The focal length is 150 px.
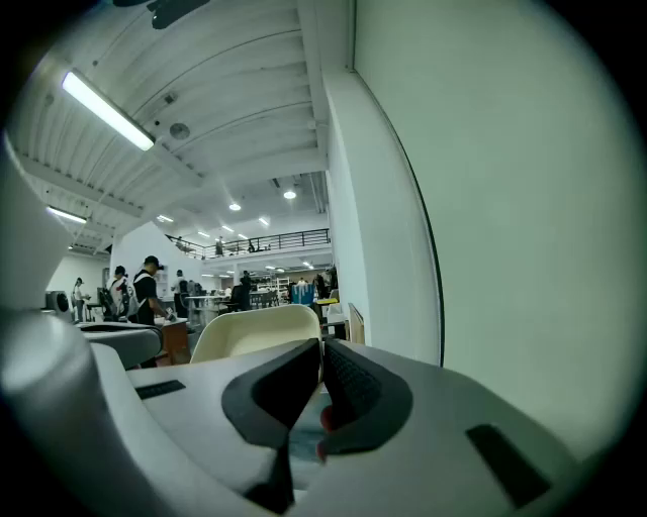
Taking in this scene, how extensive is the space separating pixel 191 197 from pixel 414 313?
10.401ft

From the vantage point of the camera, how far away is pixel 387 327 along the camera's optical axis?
0.42 meters

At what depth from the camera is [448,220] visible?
343mm

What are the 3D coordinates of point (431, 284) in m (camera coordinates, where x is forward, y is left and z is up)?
(0.426, -0.349, -0.080)

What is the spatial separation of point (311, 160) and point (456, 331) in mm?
2236

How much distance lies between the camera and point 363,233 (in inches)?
18.32

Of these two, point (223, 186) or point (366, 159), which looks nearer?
point (366, 159)

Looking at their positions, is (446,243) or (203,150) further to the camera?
(203,150)

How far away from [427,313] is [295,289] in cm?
286.0

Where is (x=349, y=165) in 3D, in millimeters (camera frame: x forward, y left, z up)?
(508, -97, 355)

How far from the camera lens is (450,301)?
35.5 centimetres

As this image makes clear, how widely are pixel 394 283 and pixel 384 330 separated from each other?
0.489 ft

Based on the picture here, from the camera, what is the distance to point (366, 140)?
52.3cm

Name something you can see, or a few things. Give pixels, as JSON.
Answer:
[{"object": "soap dish", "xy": [253, 339]}]

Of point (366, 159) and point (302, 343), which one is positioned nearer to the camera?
point (302, 343)

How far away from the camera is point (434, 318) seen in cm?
40.8

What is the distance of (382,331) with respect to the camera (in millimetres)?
417

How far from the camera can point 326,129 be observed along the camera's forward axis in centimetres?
140.6
